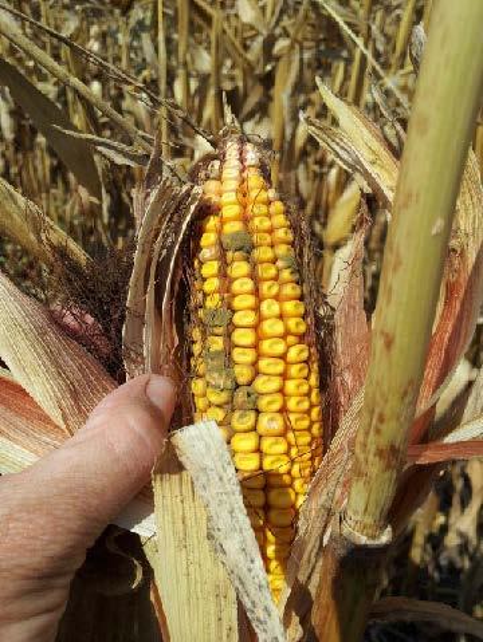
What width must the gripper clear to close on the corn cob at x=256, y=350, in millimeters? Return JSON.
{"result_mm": 42}
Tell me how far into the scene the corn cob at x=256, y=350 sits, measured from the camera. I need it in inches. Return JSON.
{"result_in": 15.3}
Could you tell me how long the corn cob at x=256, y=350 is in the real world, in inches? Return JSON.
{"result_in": 6.5}
